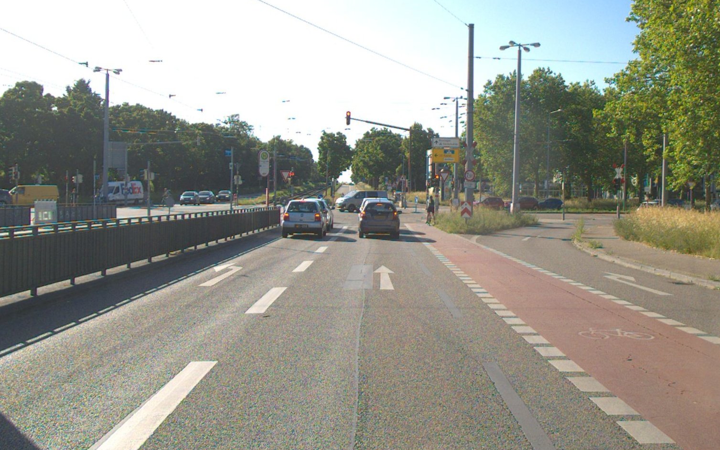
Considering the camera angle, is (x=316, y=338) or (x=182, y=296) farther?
(x=182, y=296)

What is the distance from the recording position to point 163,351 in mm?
8060

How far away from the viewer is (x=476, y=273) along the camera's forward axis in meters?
16.8

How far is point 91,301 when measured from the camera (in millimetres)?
11559

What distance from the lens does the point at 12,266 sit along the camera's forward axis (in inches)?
416

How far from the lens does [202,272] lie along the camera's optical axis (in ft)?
53.8

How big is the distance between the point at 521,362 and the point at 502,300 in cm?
489

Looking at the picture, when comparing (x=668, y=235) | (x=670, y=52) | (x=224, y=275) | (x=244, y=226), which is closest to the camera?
(x=224, y=275)

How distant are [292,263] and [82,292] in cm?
704

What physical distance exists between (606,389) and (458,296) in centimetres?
615

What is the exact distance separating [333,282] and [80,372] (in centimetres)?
789

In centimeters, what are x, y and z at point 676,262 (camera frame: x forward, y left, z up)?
(1975, -823, -92)

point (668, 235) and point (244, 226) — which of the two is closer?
point (668, 235)

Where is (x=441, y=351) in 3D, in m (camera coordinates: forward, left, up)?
(8.09, -0.86, -1.26)

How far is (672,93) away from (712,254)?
1731cm

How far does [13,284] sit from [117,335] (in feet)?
7.97

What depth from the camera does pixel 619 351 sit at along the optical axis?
8191 mm

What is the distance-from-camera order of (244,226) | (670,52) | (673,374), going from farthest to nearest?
(670,52) > (244,226) > (673,374)

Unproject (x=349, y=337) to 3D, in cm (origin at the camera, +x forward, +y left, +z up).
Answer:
(887, 12, -123)

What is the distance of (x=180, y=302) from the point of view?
1169cm

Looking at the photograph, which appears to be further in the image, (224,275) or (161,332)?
(224,275)

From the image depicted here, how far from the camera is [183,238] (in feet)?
64.6

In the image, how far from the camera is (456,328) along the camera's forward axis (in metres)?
9.59
